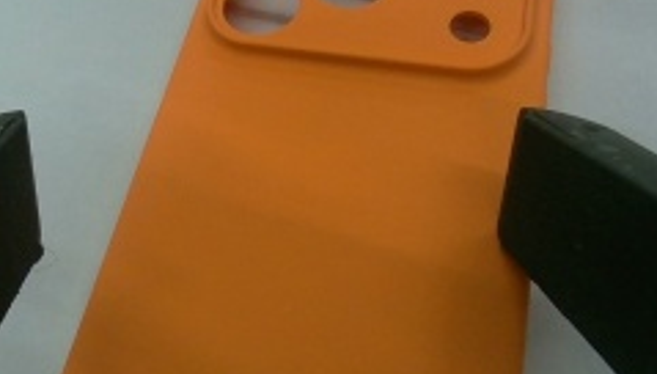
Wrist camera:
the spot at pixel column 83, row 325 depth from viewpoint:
0.105 m
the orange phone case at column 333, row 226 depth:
0.110 m
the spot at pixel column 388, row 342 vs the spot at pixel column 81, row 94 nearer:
the spot at pixel column 388, row 342
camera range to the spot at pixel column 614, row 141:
0.084 m
